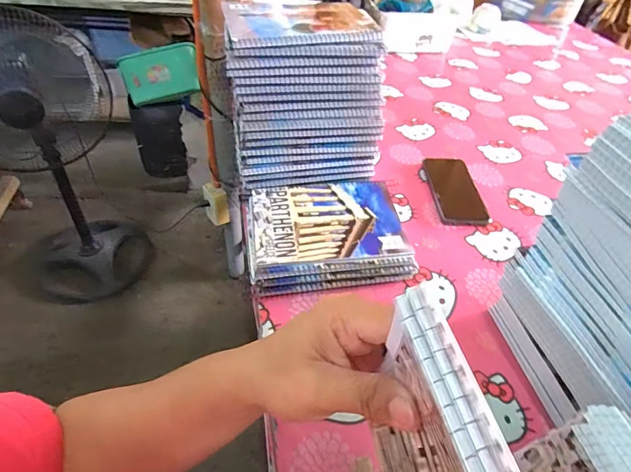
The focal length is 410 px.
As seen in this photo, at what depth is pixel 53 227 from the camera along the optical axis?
1697 millimetres

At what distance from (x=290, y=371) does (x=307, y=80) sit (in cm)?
43.4

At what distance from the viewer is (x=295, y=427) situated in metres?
0.396

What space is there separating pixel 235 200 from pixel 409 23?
0.703m

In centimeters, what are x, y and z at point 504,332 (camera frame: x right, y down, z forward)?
(22.8, 11.7, 49.1)

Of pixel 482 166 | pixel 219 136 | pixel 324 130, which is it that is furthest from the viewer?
pixel 219 136

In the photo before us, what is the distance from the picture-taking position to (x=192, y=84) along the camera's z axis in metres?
1.656

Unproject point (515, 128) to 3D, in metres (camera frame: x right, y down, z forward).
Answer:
(0.424, -0.228, 0.855)

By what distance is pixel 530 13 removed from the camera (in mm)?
1391

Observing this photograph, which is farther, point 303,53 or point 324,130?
point 324,130

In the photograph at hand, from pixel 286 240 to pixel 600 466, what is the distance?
0.371 metres

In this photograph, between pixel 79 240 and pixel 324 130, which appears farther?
pixel 79 240

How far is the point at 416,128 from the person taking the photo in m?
0.824

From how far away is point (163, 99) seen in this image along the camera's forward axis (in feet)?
5.667

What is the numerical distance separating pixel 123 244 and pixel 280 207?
140.4 cm

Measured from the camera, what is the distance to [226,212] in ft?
4.250

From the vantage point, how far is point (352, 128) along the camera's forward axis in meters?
0.583

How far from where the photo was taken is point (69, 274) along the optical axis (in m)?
1.531

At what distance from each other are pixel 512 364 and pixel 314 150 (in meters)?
0.373

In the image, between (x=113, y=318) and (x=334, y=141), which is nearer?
(x=334, y=141)

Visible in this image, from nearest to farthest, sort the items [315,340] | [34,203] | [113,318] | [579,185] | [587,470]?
[315,340] < [587,470] < [579,185] < [113,318] < [34,203]

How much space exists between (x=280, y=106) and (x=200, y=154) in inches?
51.15

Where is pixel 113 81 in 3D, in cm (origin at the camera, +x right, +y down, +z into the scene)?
(-104.7, -80.1, 211.0)
